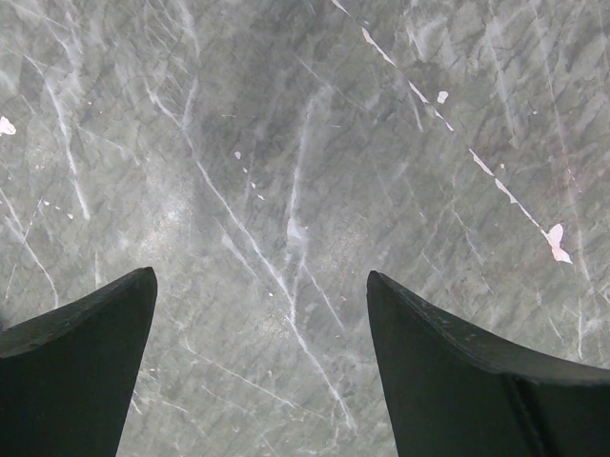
### What distance separates the surface at (375,235) from the camera, in meters? Reply in plain English.
The camera depth at the surface at (375,235) is 0.274 metres.

### What's the distance to the surface at (252,77) from the camera position, in meters? Reply in plain English.
The camera's distance to the surface at (252,77) comes out to 0.237 metres.

### Compute the depth of the surface at (335,372) in camera coordinates. In meters, please. Reply in plain English.
From where the picture was taken, the surface at (335,372) is about 0.302 metres away.

### What depth does the camera see the surface at (257,297) at, in meters? Reply in plain English.
The surface at (257,297) lies at roughly 0.277 metres from the camera.

### What's the z-distance of the surface at (390,362) from the camera, in meters? Reply in plain English.
Measured from the camera, the surface at (390,362) is 0.120 metres away.

